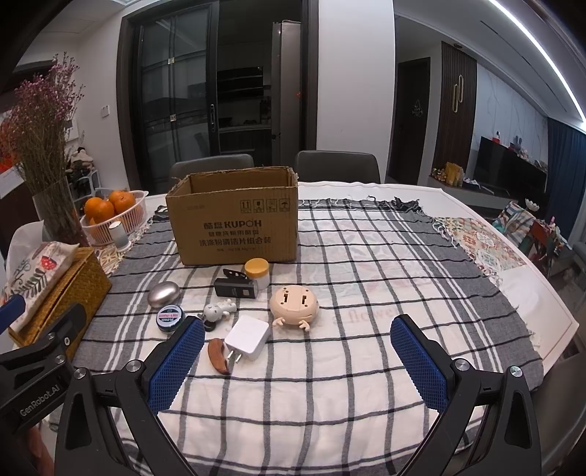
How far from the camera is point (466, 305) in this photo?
1.070 ft

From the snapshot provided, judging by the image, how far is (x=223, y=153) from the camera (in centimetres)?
316.5

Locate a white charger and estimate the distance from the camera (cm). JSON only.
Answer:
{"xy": [246, 337], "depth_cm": 27.2}

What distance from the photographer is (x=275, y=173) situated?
0.465 metres

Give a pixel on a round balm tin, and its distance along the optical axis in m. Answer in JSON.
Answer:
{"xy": [170, 316], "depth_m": 0.293}

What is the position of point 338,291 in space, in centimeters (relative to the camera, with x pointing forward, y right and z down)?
(37.1, 7.1, 6.5)

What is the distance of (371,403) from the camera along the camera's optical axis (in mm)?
213

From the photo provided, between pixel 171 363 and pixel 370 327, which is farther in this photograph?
pixel 370 327

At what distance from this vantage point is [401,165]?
3.174 meters

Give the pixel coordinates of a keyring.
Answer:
(218, 311)

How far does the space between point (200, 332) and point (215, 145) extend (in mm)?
1727

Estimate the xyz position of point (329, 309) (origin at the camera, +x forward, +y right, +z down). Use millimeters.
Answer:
(339, 51, 89)

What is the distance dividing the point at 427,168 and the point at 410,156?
1.693ft

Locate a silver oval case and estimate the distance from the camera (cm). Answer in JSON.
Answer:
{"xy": [163, 293], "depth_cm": 32.1}

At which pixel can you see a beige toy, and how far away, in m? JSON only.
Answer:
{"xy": [293, 302], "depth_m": 0.305}

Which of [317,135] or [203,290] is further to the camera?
[317,135]

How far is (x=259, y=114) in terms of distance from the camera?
3151 millimetres

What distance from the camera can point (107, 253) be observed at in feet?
1.487

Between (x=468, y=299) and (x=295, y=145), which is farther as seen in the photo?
(x=295, y=145)

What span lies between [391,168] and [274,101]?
9.046 ft

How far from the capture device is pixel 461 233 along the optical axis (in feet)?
1.797

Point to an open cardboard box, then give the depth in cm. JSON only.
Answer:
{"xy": [238, 223], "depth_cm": 37.0}

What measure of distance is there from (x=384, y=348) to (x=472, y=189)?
9.842 feet
